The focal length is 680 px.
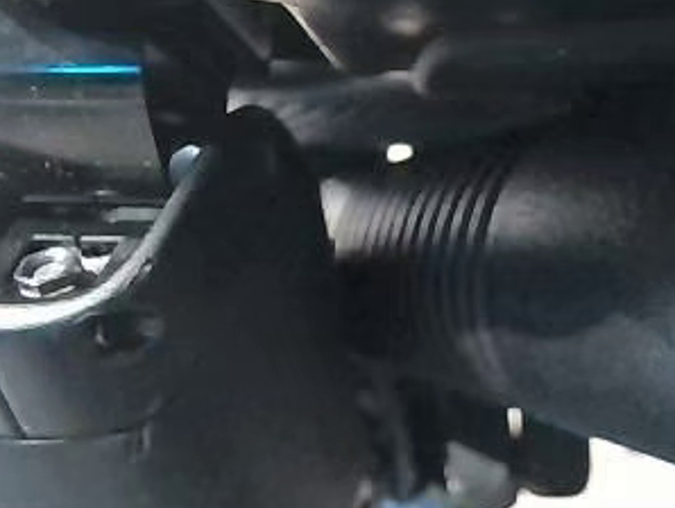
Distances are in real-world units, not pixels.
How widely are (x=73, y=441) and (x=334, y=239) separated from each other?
0.117ft

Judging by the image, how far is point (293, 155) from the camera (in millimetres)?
72

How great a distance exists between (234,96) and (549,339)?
1.58 inches

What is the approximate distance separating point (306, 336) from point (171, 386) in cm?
1.6

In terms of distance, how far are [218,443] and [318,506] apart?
0.017 meters

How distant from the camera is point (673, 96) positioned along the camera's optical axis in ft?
0.196

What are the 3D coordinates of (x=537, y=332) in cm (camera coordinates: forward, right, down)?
(6.5, 2.0, 0.7)

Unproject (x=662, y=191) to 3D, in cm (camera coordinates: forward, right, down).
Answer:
(5.8, 2.9, -0.6)

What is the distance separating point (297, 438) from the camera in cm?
7.3

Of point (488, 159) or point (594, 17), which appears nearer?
point (594, 17)

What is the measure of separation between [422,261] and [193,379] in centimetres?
2.7

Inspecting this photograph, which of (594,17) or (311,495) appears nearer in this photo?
(594,17)

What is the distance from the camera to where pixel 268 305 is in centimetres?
6.9

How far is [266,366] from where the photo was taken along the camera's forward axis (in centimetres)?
6.9

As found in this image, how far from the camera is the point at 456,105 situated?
0.071 m

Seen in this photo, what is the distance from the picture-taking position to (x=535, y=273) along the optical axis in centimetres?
6.5

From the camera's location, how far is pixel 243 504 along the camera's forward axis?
0.225 feet

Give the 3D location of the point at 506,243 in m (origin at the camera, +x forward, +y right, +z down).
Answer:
(0.068, 0.017, -0.001)

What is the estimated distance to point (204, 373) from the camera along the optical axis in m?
0.064
